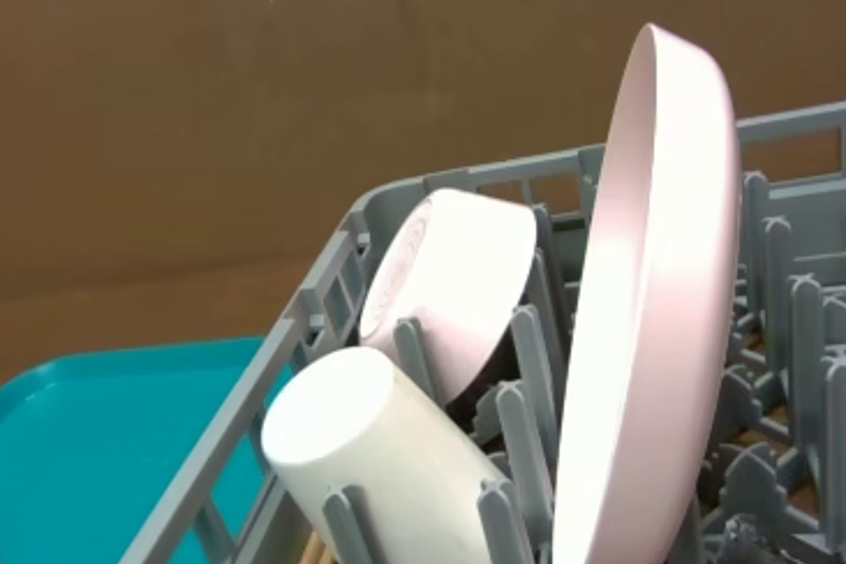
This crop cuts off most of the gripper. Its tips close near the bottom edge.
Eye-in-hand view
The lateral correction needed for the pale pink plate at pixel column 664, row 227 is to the right.
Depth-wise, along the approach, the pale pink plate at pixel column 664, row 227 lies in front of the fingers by 8 cm.
